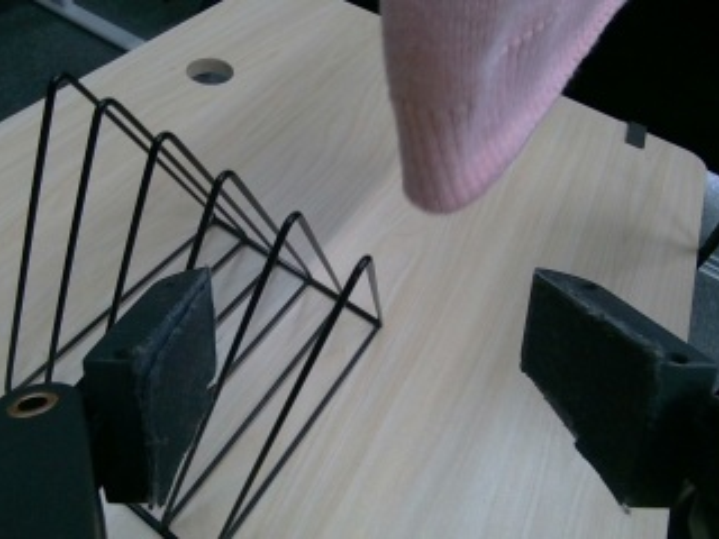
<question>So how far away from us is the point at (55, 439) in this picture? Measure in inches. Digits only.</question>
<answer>2.3</answer>
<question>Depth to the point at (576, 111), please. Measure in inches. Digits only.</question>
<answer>23.4</answer>
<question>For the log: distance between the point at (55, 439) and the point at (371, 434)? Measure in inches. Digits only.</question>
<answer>10.9</answer>
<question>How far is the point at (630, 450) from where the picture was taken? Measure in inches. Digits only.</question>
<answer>2.8</answer>
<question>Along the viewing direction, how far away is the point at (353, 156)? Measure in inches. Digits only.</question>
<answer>18.7</answer>
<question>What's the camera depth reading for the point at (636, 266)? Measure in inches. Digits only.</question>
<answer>18.1</answer>
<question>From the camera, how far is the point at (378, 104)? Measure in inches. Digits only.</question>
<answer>20.9</answer>
